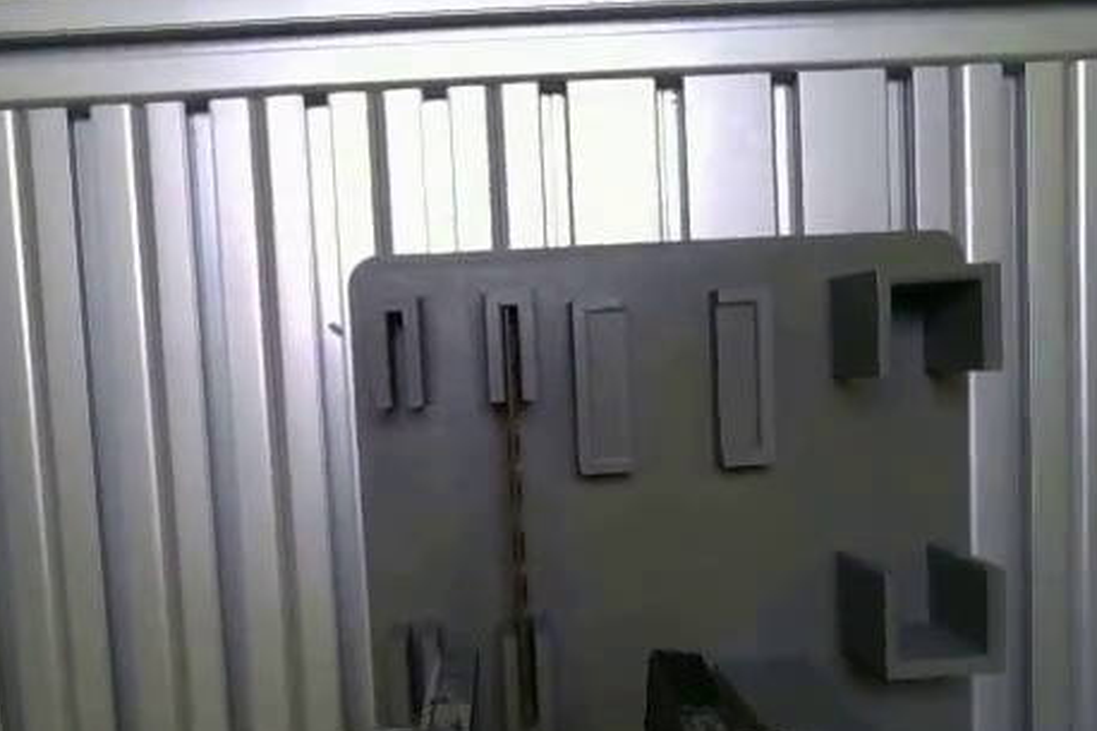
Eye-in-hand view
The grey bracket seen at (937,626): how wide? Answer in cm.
In reality, the grey bracket seen at (937,626) is 5.0 centimetres wide.
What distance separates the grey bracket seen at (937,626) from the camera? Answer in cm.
The camera sees the grey bracket seen at (937,626) at a depth of 31.8 centimetres.
